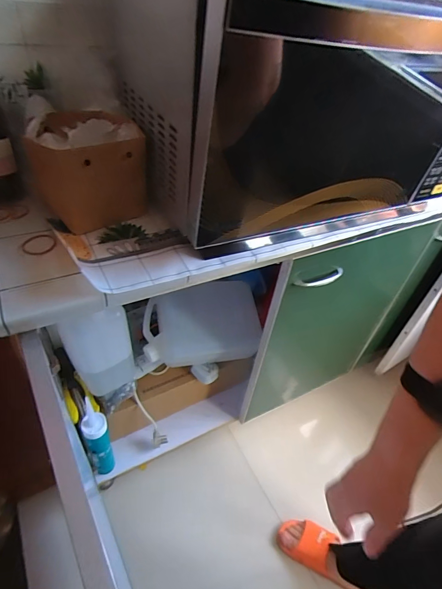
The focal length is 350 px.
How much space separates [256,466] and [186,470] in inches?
8.03

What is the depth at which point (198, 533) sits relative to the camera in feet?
2.932

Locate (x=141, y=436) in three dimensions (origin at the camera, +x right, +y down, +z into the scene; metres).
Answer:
(-0.208, 0.370, 0.920)

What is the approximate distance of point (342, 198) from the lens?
0.522 metres

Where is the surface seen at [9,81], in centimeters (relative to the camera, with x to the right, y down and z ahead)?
(-30.3, -30.5, 50.6)

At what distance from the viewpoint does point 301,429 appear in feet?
3.557

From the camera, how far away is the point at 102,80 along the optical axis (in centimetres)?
52.5

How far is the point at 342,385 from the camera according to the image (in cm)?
112.7

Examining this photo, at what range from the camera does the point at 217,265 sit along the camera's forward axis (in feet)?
1.586

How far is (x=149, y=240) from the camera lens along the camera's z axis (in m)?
0.504

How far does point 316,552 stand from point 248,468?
25.9 cm

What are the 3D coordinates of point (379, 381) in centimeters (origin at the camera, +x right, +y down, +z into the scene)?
(51.3, 28.3, 114.1)

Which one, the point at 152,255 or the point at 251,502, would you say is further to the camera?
the point at 251,502

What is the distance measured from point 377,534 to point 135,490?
2.404 feet

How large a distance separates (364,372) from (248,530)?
58.3cm

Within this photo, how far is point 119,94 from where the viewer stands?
539mm

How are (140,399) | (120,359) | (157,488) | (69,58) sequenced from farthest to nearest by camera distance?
1. (157,488)
2. (140,399)
3. (120,359)
4. (69,58)

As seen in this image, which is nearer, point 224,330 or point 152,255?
point 152,255

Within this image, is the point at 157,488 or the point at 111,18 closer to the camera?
the point at 111,18

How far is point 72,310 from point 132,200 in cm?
19.1

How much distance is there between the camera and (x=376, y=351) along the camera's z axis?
3.917 ft

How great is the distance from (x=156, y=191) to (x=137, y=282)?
0.161m

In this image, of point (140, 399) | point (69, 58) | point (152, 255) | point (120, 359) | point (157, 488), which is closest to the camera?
point (152, 255)
